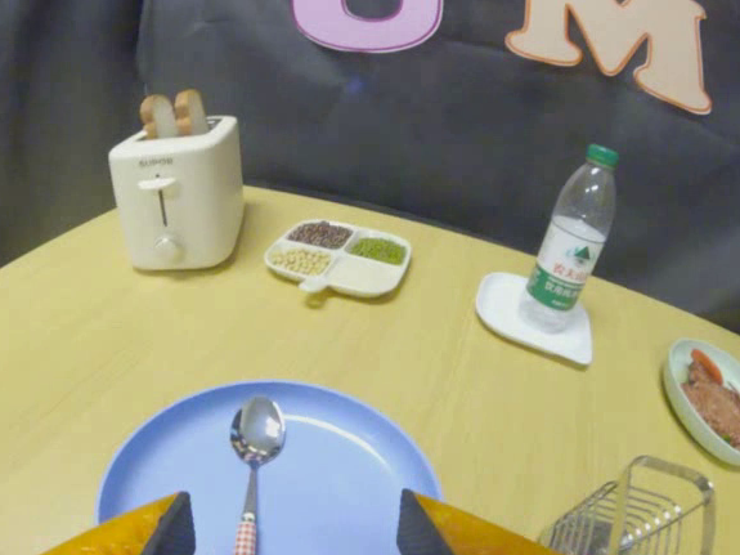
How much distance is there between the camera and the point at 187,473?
0.728 ft

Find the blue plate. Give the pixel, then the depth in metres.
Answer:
(336, 524), 0.209 metres

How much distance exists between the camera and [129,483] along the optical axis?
0.197 metres

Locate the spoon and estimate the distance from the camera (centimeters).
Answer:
[250, 500], 21.1 centimeters

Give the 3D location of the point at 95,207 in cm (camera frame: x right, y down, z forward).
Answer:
(-61.8, -21.0, 81.8)

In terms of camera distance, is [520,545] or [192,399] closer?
[520,545]

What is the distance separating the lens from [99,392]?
28.0cm

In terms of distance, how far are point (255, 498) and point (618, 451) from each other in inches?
11.87

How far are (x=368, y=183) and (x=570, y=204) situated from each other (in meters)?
0.426

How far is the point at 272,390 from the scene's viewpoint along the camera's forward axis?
28.6 cm

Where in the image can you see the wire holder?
[632, 519]

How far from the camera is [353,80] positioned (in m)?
0.656

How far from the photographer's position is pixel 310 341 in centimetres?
37.7

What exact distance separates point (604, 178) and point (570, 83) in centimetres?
30.1

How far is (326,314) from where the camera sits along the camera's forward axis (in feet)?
1.372

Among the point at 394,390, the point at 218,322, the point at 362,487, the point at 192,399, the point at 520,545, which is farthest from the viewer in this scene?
the point at 218,322

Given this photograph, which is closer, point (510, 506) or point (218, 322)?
point (510, 506)

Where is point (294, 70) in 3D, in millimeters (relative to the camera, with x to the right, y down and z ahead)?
(-118, -439, 675)

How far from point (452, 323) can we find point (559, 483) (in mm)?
217

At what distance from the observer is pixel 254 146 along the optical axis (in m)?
0.782
